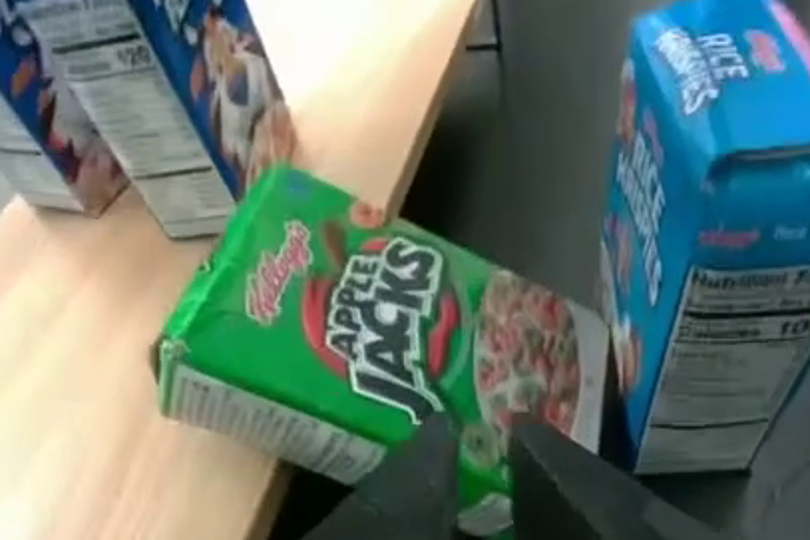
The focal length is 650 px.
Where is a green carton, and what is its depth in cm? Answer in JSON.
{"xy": [381, 351], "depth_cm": 16.8}
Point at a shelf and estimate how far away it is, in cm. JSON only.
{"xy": [40, 393], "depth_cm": 23.2}
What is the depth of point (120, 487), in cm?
20.1
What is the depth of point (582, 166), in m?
0.33
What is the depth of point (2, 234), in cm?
30.0
